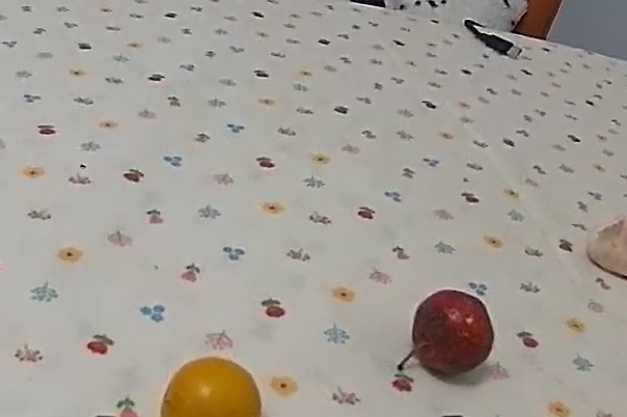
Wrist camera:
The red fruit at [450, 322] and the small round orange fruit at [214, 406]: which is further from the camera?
the red fruit

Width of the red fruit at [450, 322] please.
2.5 centimeters

